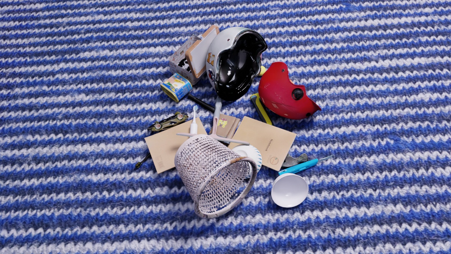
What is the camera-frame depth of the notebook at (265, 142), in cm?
112.6
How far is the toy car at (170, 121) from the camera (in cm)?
119.1
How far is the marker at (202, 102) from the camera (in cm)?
124.9
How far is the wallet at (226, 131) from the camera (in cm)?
117.7
